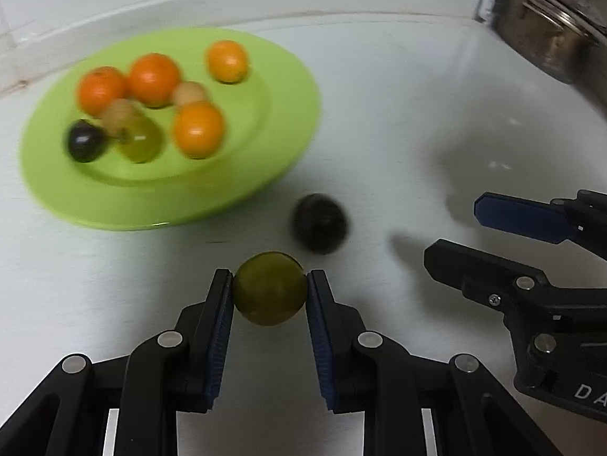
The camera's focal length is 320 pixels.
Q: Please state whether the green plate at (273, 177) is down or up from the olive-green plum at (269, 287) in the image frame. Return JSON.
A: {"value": "up"}
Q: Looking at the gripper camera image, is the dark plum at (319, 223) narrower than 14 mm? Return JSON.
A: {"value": false}
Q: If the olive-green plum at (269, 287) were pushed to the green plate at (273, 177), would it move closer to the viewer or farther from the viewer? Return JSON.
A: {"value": "farther"}
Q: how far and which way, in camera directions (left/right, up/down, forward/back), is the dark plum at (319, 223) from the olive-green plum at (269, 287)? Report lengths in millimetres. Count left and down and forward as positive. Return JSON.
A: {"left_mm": -23, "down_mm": -18, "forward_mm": 43}
